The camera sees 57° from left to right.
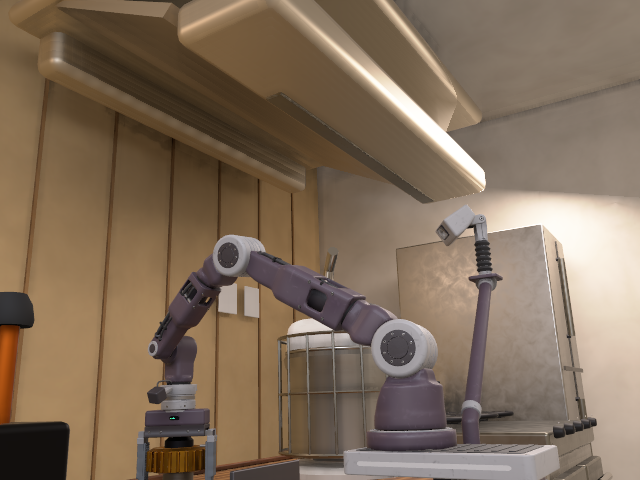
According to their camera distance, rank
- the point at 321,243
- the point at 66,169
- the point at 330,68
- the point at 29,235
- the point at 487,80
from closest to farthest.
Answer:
the point at 330,68 < the point at 29,235 < the point at 66,169 < the point at 487,80 < the point at 321,243

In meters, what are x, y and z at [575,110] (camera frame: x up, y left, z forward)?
(0.875, -1.727, 3.964)

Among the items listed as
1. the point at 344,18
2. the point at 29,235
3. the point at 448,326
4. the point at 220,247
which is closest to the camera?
the point at 220,247

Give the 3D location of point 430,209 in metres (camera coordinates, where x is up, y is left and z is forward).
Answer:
(0.228, -0.827, 4.387)

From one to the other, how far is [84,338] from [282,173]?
161.2cm

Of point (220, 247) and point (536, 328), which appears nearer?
point (220, 247)

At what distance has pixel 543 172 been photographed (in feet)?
13.099

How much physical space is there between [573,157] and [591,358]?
4.310 ft

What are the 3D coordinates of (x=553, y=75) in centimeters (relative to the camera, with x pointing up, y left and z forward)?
(104.0, -147.6, 370.8)

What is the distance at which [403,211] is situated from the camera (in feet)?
14.781

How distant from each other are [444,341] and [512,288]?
19.73 inches

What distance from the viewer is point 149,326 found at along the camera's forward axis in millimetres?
3191

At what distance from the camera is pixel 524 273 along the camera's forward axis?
129.55 inches

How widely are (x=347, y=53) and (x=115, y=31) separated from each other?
1017mm

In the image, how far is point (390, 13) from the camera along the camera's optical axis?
2.495 m

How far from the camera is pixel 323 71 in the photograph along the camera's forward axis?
6.843 ft

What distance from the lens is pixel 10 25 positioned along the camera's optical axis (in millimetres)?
2781

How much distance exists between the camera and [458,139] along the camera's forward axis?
4384 mm

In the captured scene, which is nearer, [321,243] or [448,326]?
[448,326]

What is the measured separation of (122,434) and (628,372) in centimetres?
287.3

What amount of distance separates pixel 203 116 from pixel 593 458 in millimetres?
2590

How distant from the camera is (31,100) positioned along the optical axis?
9.217 feet

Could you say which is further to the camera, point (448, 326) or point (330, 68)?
point (448, 326)
